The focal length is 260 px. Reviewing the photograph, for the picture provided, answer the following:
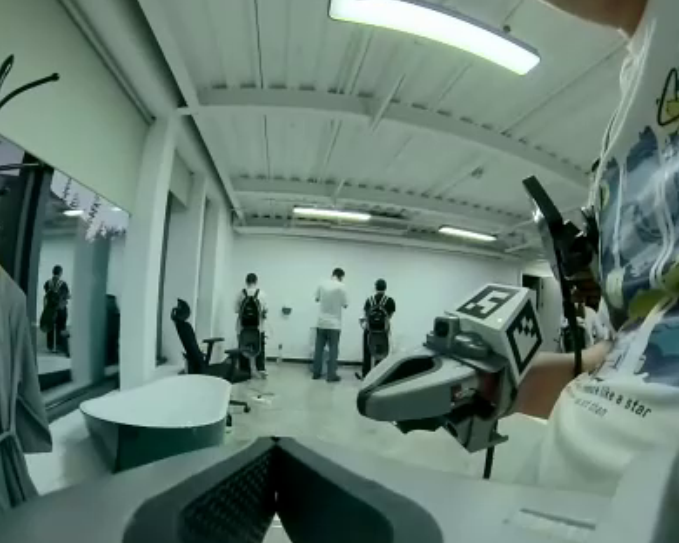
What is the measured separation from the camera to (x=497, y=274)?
5.570 m

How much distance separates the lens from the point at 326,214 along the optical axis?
13.297ft

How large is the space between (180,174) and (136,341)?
69.53 inches

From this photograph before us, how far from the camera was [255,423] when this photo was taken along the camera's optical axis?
2.022m

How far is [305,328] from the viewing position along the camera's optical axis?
14.966ft

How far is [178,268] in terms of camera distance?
2.434m

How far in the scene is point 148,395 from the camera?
1.227 meters

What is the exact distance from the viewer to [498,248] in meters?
5.384

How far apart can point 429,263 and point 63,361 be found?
17.826 feet

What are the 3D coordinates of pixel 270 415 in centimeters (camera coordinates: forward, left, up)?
(224.7, 62.9, -140.1)

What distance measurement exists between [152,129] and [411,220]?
13.258ft

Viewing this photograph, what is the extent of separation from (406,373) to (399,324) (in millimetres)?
4878

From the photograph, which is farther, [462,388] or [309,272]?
[309,272]

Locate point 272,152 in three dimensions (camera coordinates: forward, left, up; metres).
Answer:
(2.915, 0.724, 1.406)

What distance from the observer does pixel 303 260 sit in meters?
4.685

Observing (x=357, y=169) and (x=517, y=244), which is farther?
(x=517, y=244)

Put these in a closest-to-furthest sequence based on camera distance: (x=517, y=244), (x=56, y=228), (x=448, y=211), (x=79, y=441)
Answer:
(x=79, y=441), (x=56, y=228), (x=448, y=211), (x=517, y=244)

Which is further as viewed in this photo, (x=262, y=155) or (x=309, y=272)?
(x=309, y=272)

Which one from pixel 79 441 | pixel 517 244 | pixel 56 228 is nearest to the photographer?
pixel 79 441

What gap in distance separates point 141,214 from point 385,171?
2.850 m

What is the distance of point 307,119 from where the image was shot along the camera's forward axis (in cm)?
240.6

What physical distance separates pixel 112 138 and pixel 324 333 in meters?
3.573

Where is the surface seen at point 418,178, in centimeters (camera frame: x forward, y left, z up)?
(353.5, -106.6, 123.8)
